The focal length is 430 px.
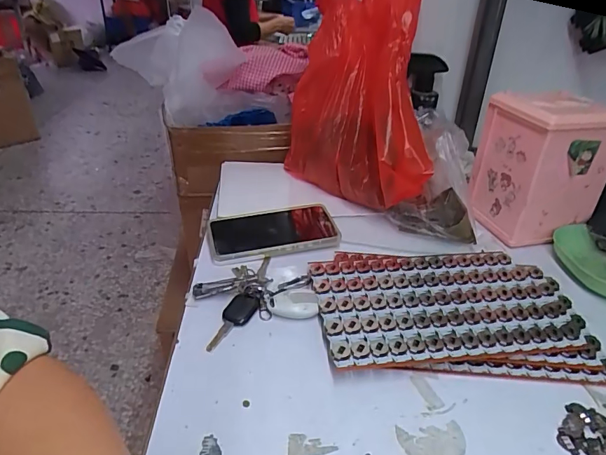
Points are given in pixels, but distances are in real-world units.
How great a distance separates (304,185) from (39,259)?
5.045 feet

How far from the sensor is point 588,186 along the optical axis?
55.0 cm

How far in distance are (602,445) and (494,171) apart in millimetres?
346

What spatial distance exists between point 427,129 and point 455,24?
0.162 meters

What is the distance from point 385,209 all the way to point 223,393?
1.069 ft

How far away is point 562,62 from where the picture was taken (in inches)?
26.00

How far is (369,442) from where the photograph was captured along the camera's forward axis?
1.121 feet

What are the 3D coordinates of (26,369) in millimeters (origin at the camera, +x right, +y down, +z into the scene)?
(-174, 89, 273)

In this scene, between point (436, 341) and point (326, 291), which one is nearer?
point (436, 341)

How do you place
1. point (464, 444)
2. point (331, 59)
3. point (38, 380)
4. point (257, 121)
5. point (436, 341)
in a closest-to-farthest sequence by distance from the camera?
point (38, 380) < point (464, 444) < point (436, 341) < point (331, 59) < point (257, 121)

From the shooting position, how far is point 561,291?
50.3 cm

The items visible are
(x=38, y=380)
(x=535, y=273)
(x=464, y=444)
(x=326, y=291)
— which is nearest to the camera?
(x=38, y=380)

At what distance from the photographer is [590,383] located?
398 mm

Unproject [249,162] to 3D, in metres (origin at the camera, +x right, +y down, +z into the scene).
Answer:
(-0.096, -0.118, 0.771)

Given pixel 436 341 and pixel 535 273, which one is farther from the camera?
pixel 535 273

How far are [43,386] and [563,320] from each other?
464mm

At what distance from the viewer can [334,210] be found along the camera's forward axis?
61.4 centimetres

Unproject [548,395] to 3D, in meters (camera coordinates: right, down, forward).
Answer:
(0.220, 0.149, 0.387)

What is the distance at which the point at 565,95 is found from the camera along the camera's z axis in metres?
0.568

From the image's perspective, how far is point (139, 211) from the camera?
6.830 feet

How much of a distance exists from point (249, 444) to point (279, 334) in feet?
0.374

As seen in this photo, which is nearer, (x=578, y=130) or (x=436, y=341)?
(x=436, y=341)

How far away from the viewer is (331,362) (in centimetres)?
39.2
